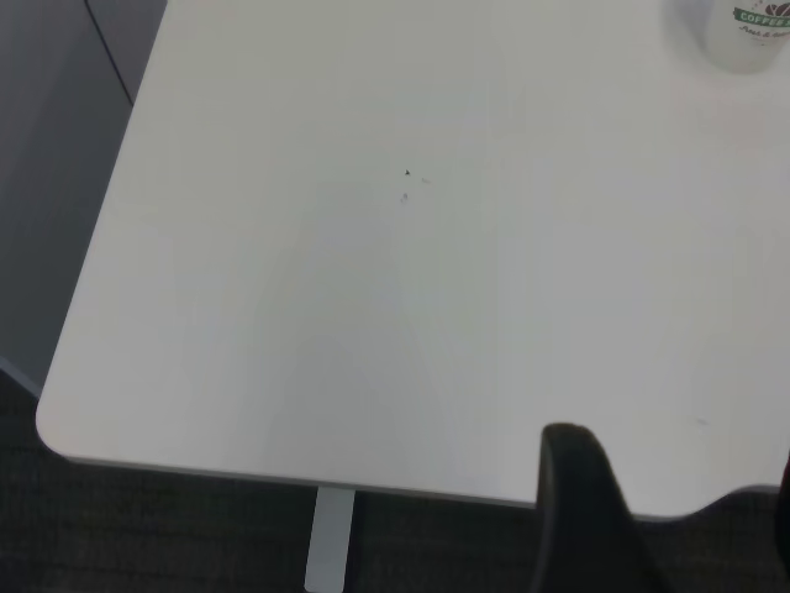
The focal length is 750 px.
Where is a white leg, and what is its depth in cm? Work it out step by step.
Pixel: (322, 567)
Endpoints: (312, 539), (347, 543)
Span in pixels = √((347 - 312)² + (543 - 539)²) = 35 px
Physical span ≈ 5.8 cm
Distance from the camera = focal length × physical span / span in pixels = 750 × 5.8 / 35 = 124.3 cm
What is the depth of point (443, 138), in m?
0.579
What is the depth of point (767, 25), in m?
0.556
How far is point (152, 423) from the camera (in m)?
0.486
